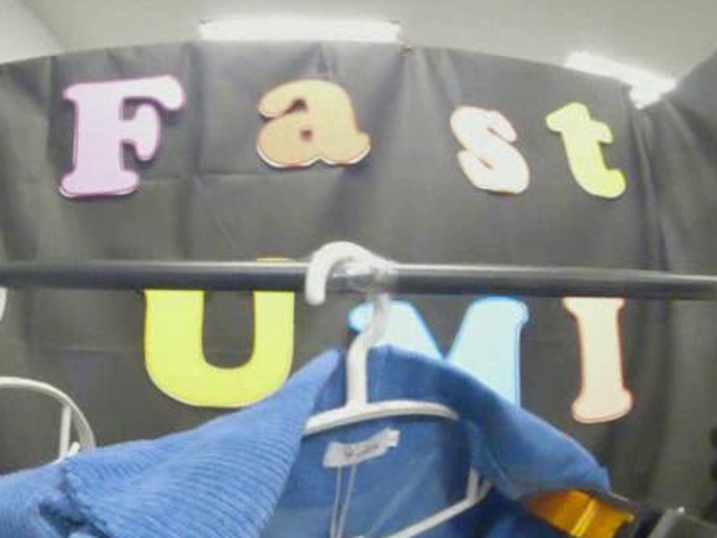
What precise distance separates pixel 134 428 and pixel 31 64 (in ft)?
3.398

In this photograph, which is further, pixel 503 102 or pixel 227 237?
pixel 503 102

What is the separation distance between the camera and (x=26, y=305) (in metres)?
0.829

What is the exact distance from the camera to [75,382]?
0.812 metres

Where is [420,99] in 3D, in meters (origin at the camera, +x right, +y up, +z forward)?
(0.185, 0.438, 1.163)

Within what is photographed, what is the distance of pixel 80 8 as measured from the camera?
210.6 cm

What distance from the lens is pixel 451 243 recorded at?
1.068m

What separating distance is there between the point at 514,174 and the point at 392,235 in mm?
374

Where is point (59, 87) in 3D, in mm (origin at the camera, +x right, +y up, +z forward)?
(-654, 518, 993)

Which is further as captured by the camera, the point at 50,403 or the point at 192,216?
the point at 192,216

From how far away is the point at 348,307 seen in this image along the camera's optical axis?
98.2 centimetres

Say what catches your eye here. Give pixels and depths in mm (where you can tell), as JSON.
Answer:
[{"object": "blue ribbed garment", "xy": [182, 506]}, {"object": "black rail", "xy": [200, 278], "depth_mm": 269}]

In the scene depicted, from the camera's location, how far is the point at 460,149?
114.0 cm

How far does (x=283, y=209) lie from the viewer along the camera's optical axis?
1.022m

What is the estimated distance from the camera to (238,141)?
1.044 meters

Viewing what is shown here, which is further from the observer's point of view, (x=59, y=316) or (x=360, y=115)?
(x=360, y=115)

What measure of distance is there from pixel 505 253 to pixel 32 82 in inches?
46.42

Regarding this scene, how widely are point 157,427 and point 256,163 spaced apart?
0.631 meters
